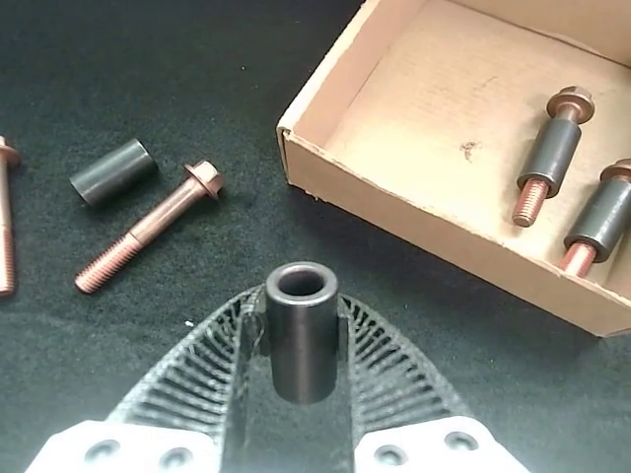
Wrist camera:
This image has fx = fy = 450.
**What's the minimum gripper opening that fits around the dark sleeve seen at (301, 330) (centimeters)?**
1.9 centimeters

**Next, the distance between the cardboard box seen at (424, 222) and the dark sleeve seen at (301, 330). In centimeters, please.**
7.9 centimeters or so.

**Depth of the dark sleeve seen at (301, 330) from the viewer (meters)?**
The depth is 0.113 meters.

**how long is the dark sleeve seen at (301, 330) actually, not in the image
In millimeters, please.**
About 40 millimeters, I think.

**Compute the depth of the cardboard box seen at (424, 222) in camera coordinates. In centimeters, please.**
Approximately 17.1 centimeters.

